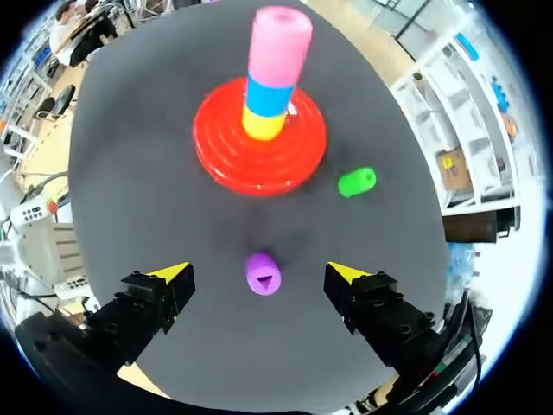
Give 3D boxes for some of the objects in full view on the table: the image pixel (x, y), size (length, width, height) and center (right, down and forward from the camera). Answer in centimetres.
- purple cylinder: [263, 277]; [3.3, 3.0, 5.5]; [-1.6, 6.8, 18.6] cm
- green cylinder: [362, 180]; [2.9, 2.4, 5.4]; [9.9, -2.9, 21.5] cm

